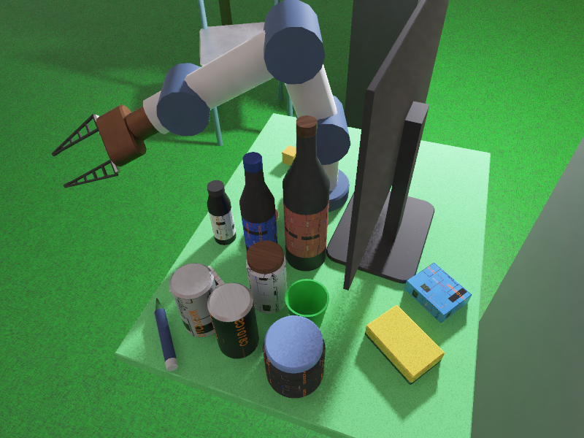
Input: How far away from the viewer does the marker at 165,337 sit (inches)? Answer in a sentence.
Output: The marker at 165,337 appears at a camera distance of 27.9 inches.
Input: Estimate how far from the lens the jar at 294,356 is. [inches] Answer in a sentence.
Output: The jar at 294,356 has a depth from the camera of 23.6 inches.
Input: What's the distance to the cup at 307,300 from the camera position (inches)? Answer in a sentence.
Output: The z-distance from the camera to the cup at 307,300 is 29.1 inches.
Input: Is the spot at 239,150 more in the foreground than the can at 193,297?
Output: No.
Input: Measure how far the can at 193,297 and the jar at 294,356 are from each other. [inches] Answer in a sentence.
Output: As the crow flies, the can at 193,297 to the jar at 294,356 is 6.6 inches.
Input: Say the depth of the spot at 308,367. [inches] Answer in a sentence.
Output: In camera coordinates, the spot at 308,367 has a depth of 23.4 inches.
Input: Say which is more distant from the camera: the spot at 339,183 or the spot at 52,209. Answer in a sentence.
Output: Between the spot at 52,209 and the spot at 339,183, the one that lies farther from the camera is the spot at 52,209.
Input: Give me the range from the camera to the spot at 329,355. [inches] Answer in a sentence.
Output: The camera sees the spot at 329,355 at a depth of 27.6 inches.
